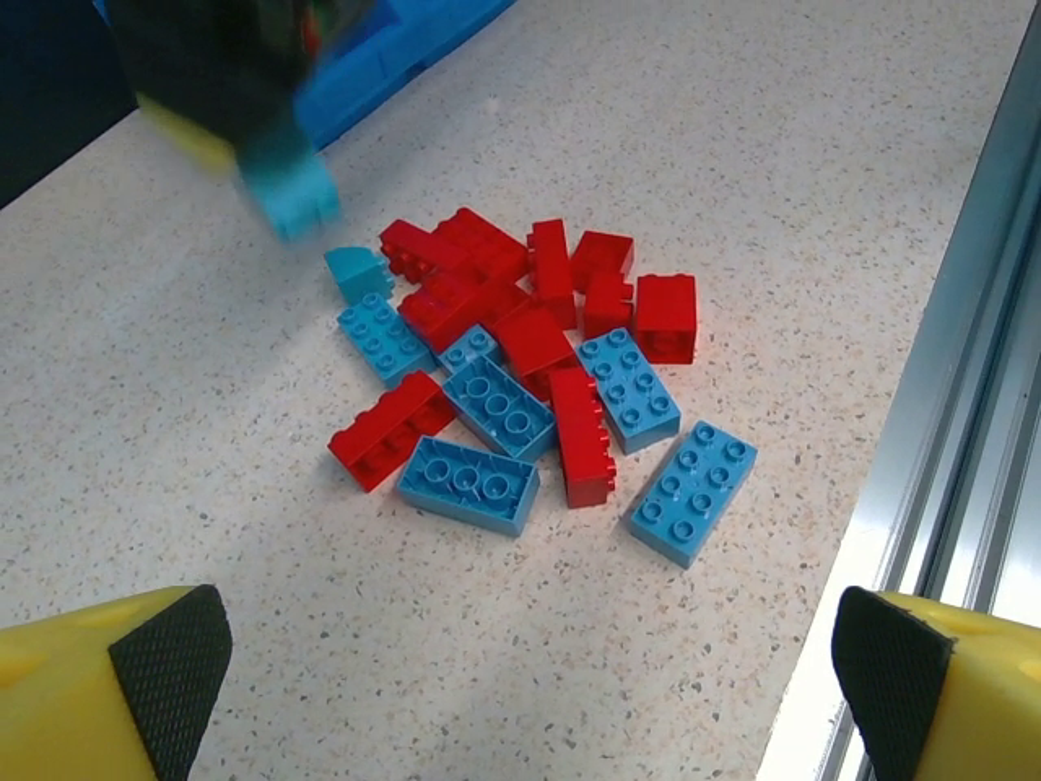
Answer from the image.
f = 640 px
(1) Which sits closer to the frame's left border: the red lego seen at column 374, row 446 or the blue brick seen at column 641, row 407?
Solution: the red lego
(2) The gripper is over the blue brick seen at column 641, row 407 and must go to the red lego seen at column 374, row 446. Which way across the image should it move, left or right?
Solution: left
